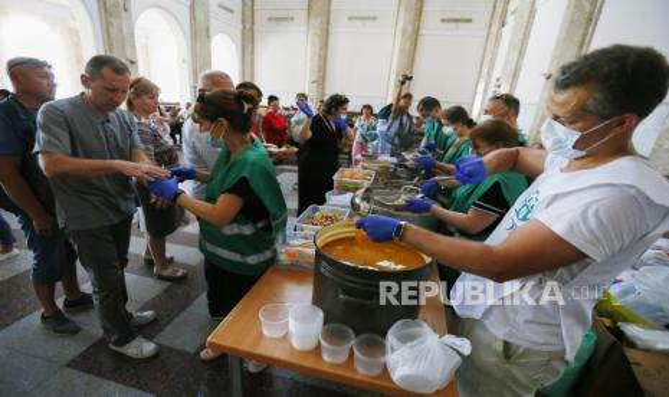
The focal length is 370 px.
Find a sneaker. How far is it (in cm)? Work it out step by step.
Position in the image: (137, 348)
Endpoints: (108, 345), (158, 348)
Size in the image = √((158 - 108)² + (348 - 345)²) = 50 px
Real size ≈ 26.6 cm
Depth = focal length · real size / size in the image = 370 · 26.6 / 50 = 196.8 cm
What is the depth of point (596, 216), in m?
0.91
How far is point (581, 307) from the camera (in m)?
1.06
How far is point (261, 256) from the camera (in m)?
1.60
